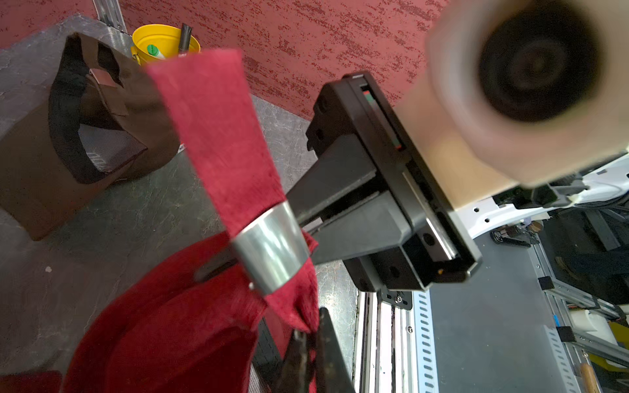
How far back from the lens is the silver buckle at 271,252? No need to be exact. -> ~68 mm.
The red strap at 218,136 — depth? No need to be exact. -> ~58 mm.
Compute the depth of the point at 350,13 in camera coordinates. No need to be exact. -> ~437 mm.
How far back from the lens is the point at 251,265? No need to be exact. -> ~67 mm.
